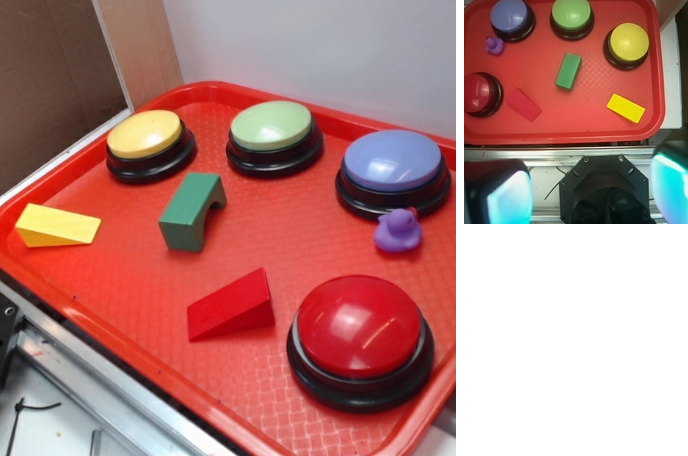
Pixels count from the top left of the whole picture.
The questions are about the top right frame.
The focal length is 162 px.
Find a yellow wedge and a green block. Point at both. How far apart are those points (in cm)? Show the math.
Yellow wedge: at (626, 107), depth ~ 29.6 cm
Green block: at (568, 71), depth ~ 28.3 cm
Difference across the image ~ 12.2 cm
Depth difference = 29.6 - 28.3 = 1.3 cm
Distance = sqrt(difference across the image**2 + depth difference**2) = sqrt(12.2**2 + 1.3**2) = 12.3 cm
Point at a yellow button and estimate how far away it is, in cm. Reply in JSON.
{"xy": [627, 42], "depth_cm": 28.2}
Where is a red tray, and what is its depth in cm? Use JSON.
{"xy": [589, 124], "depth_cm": 30.6}
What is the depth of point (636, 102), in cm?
31.2
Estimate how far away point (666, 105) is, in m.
0.321
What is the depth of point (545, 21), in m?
0.313
